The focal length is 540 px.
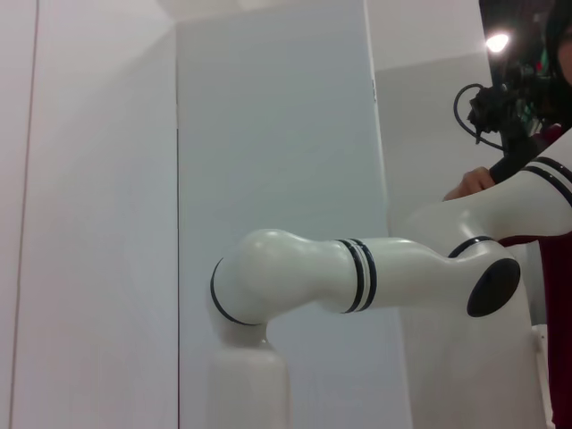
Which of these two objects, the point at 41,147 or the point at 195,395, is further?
the point at 195,395

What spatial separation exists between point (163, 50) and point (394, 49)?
1401 millimetres

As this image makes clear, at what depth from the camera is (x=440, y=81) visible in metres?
2.14

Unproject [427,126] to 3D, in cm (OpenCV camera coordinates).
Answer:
(56.9, -35.1, 211.0)

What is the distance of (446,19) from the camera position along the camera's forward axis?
86.44 inches

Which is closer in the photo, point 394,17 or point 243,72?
point 243,72

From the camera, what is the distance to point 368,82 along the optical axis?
104.3cm

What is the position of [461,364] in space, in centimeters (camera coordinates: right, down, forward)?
(59.3, 48.1, 179.4)

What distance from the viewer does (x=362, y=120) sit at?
1.02 m

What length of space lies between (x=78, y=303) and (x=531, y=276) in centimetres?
158.3

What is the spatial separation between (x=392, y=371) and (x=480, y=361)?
100.4cm

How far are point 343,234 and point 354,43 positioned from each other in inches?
15.17

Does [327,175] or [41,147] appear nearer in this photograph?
[41,147]

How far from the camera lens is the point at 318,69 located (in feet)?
3.50

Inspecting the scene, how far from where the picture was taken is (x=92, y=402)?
2.366 ft

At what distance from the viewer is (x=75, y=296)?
718 mm

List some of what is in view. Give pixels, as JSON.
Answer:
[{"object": "person", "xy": [477, 181]}]

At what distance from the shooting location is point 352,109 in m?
1.03
